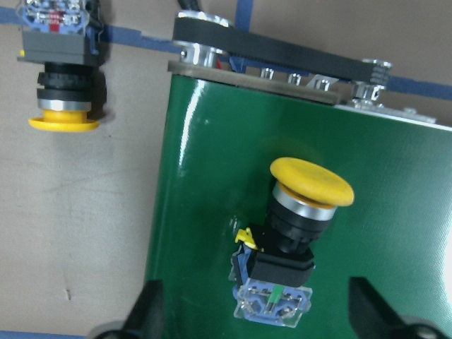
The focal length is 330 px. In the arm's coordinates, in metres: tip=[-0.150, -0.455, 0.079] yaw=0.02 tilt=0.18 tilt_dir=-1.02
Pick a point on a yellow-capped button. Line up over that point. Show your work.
Yellow-capped button: at (309, 180)
Spot straight below the gripper: (251, 282)
Error right in the picture ≈ 0.025 m
Error up in the picture ≈ 0.055 m
Picture right, in the arm's axes = (cos(yaw), sin(yaw)) = (cos(0.02), sin(0.02)) = (1.000, 0.020)
Picture up, in the arm's axes = (-sin(yaw), cos(yaw)) = (-0.020, 1.000)
Move = error right * picture right + error up * picture up = 0.025 * (1.000, 0.020) + 0.055 * (-0.020, 1.000) = (0.024, 0.056) m
New position = tip + move = (-0.150, -0.455) + (0.024, 0.056) = (-0.126, -0.399) m
Length of the move = sqrt(0.024^2 + 0.056^2) = 0.061 m
Lined up before moving (within 0.02 m)? 0.061 >= 0.02, so no
